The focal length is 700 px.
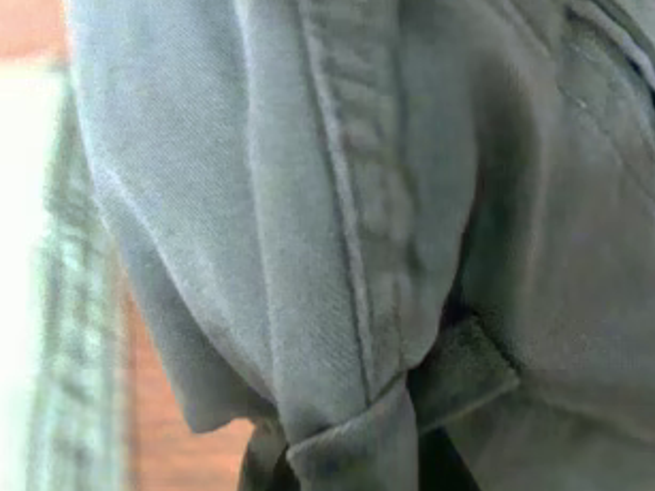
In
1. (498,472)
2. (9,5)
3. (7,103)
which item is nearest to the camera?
(498,472)

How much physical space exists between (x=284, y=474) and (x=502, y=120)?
6.32 inches

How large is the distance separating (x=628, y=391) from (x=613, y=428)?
12 mm

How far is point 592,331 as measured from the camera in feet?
0.676

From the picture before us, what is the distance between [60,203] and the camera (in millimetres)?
283

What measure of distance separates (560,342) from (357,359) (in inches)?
5.61

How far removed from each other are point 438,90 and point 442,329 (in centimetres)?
7.3

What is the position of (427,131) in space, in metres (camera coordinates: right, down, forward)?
(0.031, -0.035, 0.208)

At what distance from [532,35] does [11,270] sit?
0.709 ft

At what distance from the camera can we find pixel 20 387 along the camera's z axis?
0.881ft

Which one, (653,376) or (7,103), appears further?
(7,103)

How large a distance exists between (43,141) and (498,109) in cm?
18.8

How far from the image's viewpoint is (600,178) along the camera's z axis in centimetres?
21.4

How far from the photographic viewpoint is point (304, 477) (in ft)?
0.242

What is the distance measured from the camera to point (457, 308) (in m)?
0.207

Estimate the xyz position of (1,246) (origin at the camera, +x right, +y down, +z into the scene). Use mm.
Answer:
(-130, 0, 286)

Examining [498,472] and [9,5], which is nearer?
[498,472]

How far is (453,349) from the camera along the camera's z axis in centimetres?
20.6

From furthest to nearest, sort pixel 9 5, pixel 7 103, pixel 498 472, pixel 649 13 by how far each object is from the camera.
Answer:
pixel 9 5 → pixel 7 103 → pixel 649 13 → pixel 498 472

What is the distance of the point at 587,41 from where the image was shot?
22.6cm

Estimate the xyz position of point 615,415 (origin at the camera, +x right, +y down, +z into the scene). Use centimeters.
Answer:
(8.6, 5.0, 20.3)

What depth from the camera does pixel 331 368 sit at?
82mm

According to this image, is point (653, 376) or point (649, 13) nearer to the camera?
point (653, 376)
